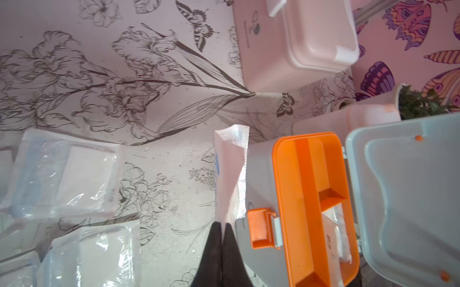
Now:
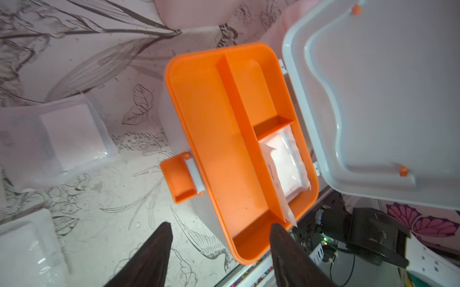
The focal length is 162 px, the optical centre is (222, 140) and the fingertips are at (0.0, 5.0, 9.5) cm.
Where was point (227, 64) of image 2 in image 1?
[307, 145]
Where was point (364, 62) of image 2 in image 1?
[420, 176]
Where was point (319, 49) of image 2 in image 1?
[378, 151]
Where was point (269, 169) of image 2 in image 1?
[327, 239]
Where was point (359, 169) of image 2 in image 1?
[400, 259]
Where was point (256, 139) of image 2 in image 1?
[320, 210]
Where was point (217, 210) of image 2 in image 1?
[288, 262]
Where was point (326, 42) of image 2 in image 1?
[387, 150]
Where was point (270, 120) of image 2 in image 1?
[324, 191]
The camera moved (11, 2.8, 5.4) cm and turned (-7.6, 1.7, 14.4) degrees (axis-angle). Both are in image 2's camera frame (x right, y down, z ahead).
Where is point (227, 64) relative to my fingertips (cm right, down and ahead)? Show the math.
Same point in image 1: (307, 145)
Lens distortion: small
Without the rotation = (307, 145) rotated by (7.6, -1.7, -14.4) degrees = (298, 103)
Parallax in x = 298 - 227 = 71 px
Pixels from centre = 298 - 222 = 76 px
Depth = (focal length * move right - pixels from centre * move ahead) / parallax = (162 * 11 - 76 * 5.4) / 71 = (1782 - 410.4) / 71 = 1371.6 / 71 = 19.3 cm
Right of the camera ~ 0.6 cm
Down from the camera ~ -8.5 cm
Offset = (right, down, depth) - fingertips = (0.6, -8.5, 19.3) - (0.0, 5.0, 9.5) = (0.6, -13.5, 9.8) cm
Between the fingers? no
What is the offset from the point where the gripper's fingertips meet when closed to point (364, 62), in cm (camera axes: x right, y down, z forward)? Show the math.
Same point in image 1: (420, 176)
Lens distortion: small, but non-square pixels can throw off triangulation
Estimated depth ~ 17.5 cm
Right of the camera ~ 15.5 cm
Down from the camera ~ -8.0 cm
Offset = (right, down, depth) - fingertips = (15.5, -8.0, 17.5) - (0.0, 5.0, 9.5) = (15.5, -13.0, 8.0) cm
Between the fingers? no
